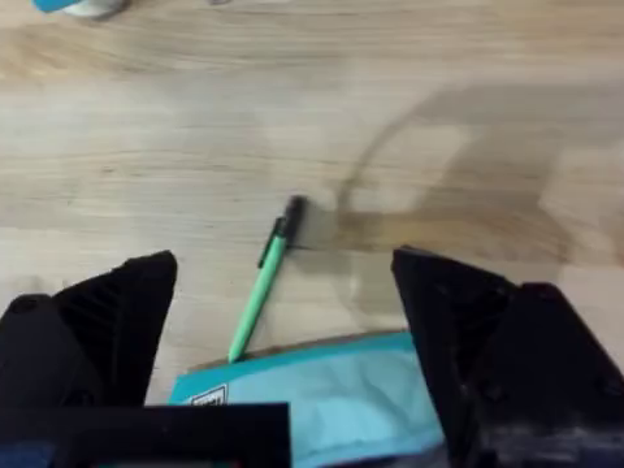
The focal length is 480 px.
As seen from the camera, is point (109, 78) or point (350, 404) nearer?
point (350, 404)

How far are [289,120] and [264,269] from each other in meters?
0.12

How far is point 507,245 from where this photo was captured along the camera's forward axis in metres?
0.33

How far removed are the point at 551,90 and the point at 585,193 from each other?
0.230 feet

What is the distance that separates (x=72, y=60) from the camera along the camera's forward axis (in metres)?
0.40

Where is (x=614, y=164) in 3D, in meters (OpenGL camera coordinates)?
(0.191, 0.044, -0.314)

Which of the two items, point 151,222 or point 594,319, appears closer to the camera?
point 594,319

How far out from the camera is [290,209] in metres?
0.36

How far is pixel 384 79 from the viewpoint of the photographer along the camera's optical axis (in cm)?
34.0

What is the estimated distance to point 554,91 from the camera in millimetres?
317

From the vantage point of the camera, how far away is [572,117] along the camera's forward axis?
0.32 meters

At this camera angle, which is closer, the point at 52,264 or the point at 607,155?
the point at 607,155

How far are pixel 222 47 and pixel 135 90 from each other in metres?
0.08

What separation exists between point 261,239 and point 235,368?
10.0 cm

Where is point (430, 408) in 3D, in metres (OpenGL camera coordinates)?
(0.071, -0.105, -0.293)

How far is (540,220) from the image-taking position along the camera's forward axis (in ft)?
1.07

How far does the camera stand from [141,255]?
40.3 cm
